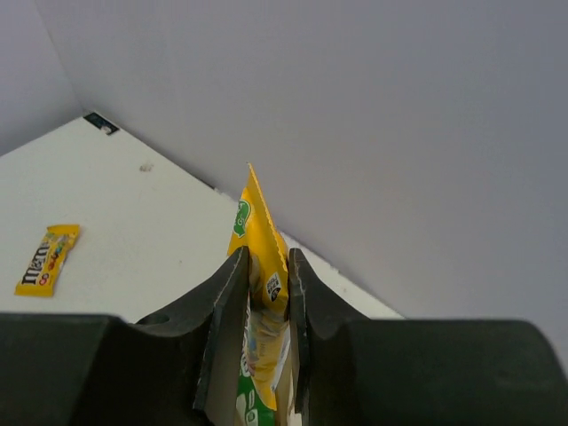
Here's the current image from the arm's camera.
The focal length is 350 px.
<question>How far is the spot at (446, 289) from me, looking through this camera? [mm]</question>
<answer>519</answer>
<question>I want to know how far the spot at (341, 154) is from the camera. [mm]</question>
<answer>489</answer>
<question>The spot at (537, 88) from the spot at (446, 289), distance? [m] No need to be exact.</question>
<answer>0.31</answer>
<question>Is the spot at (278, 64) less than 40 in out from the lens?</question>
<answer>Yes</answer>
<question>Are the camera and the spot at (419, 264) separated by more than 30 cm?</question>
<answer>Yes</answer>
